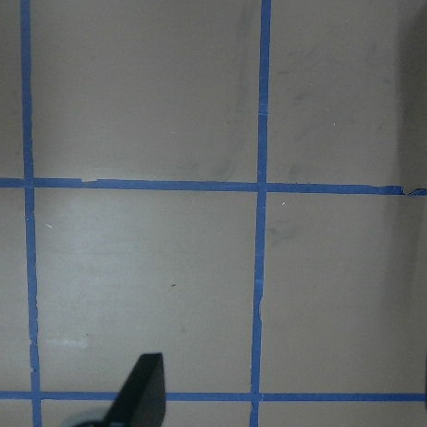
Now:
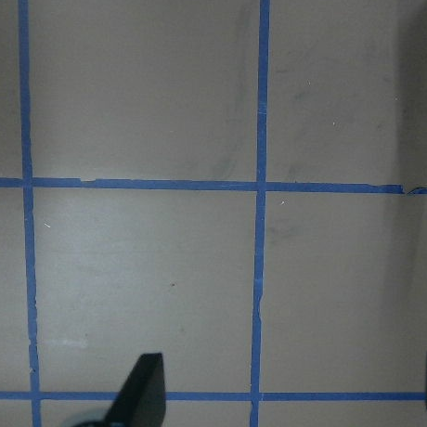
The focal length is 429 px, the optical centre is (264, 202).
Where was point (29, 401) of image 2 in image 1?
[29, 401]
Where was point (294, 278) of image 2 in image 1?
[295, 279]
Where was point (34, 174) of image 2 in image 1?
[35, 175]
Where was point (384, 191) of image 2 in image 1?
[385, 192]
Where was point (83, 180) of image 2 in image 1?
[84, 180]
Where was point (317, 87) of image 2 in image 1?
[317, 89]
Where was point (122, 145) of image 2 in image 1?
[124, 145]
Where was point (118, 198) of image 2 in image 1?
[119, 198]
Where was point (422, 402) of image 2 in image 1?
[423, 403]
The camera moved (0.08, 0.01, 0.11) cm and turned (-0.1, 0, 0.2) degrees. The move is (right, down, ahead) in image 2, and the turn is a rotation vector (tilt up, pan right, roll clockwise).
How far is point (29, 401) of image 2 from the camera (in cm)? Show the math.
In image 1: (29, 401)
Lens distortion: small
Corrected for the turn = (29, 401) rotated by (0.1, 0, -0.2) degrees = (30, 401)
Parallax in x = 30 - 29 = 1 px, too small to triangulate
Depth by eye ≈ 47.7 cm
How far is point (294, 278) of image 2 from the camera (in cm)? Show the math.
In image 1: (295, 279)
Lens distortion: small
Corrected for the turn = (295, 279) rotated by (0.1, 0, -0.2) degrees = (295, 278)
Parallax in x = 295 - 294 = 1 px, too small to triangulate
Depth by eye ≈ 47.3 cm
